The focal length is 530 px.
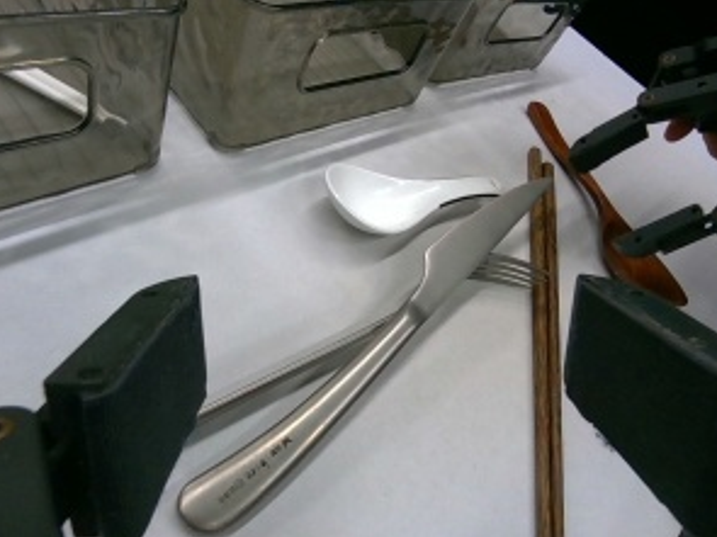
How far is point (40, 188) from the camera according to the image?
0.633 feet

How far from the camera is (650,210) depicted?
14.93 inches

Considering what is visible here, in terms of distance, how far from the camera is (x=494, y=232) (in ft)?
0.808

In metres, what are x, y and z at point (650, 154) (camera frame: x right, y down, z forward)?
(0.238, -0.093, 0.435)

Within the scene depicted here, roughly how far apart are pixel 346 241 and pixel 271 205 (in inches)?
1.53

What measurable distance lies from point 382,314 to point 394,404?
0.041 meters

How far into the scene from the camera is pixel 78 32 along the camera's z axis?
157 mm

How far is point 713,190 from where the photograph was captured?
43.9 centimetres

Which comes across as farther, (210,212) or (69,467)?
(210,212)

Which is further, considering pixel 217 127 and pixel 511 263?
pixel 511 263

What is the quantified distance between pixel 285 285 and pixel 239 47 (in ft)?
0.319

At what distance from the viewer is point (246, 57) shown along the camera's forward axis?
0.695 feet

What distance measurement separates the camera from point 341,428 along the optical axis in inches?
7.57

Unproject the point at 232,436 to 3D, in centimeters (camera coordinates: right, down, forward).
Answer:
(-4.2, 5.6, 17.5)

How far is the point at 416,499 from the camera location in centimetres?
18.7

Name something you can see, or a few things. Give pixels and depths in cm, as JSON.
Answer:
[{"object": "fork", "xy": [504, 270], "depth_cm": 27.6}, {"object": "steel knife", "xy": [402, 326], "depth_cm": 20.6}, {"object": "white spoon", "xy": [394, 200], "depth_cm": 26.1}]

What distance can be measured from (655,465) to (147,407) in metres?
0.074

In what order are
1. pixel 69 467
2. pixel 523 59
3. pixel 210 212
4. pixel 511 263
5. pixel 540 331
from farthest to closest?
pixel 523 59, pixel 511 263, pixel 540 331, pixel 210 212, pixel 69 467
